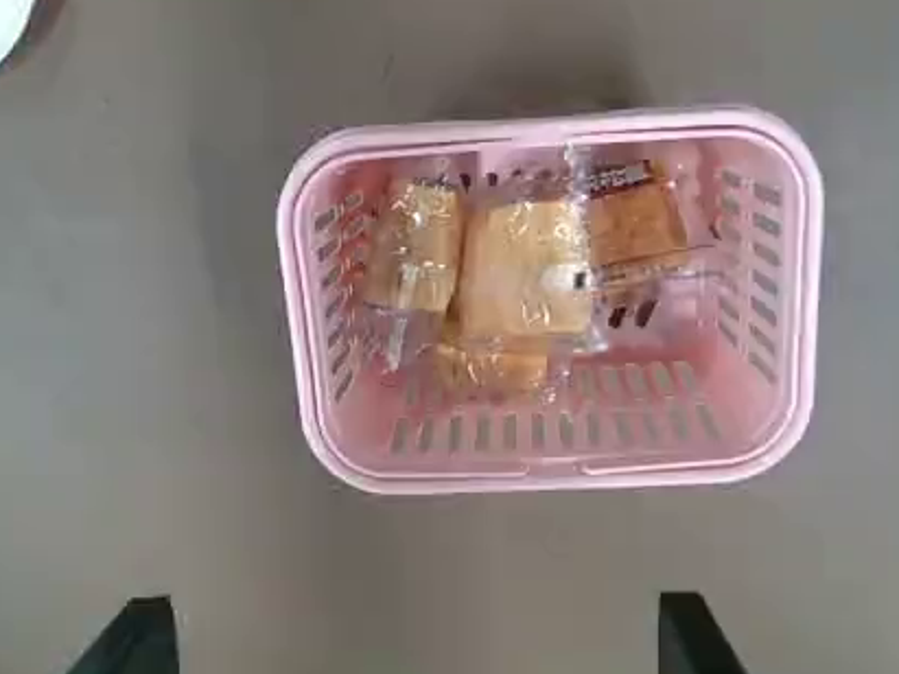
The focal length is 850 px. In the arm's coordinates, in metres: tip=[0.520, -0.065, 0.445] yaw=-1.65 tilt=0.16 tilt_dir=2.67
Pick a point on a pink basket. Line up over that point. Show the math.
Pink basket: pixel (694, 399)
Where the gripper would land: (493, 247)
Gap right in the image: about 0.125 m
Gap up in the image: about -0.104 m
Image right, in the arm's axes = (cos(yaw), sin(yaw)) = (cos(-1.65), sin(-1.65)) = (-0.079, -0.997)
Image up, in the arm's axes = (-sin(yaw), cos(yaw)) = (0.997, -0.079)
Move = gap right * image right + gap up * image up = 0.125 * (-0.079, -0.997) + (-0.104) * (0.997, -0.079) = (-0.114, -0.116) m
Goal = tip + move = (0.520, -0.065) + (-0.114, -0.116) = (0.406, -0.181) m
Length of the move = sqrt((-0.114)^2 + (-0.116)^2) = 0.163 m
Lined up before the move (within 0.02 m)? 0.163 >= 0.02, so no
